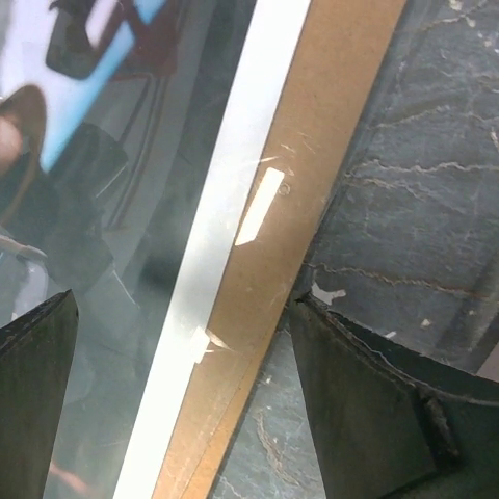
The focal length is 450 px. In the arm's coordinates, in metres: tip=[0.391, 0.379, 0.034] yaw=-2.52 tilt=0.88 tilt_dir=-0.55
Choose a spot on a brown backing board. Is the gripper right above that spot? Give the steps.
Brown backing board: pixel (349, 25)
Where the gripper would land: (202, 292)
Error right in the picture: about 0.050 m
Error up in the picture: about 0.085 m
Picture right, in the arm's axes = (cos(yaw), sin(yaw)) = (cos(-2.52), sin(-2.52)) = (-0.813, -0.582)
Picture up, in the arm's axes = (-sin(yaw), cos(yaw)) = (0.582, -0.813)
Move = error right * picture right + error up * picture up = 0.050 * (-0.813, -0.582) + 0.085 * (0.582, -0.813) = (0.009, -0.098) m
Target = tip + move = (0.391, 0.379) + (0.009, -0.098) = (0.400, 0.281) m
Length of the move = sqrt(0.009^2 + (-0.098)^2) = 0.098 m
Lined up (within 0.02 m)? 0.098 >= 0.02, so no
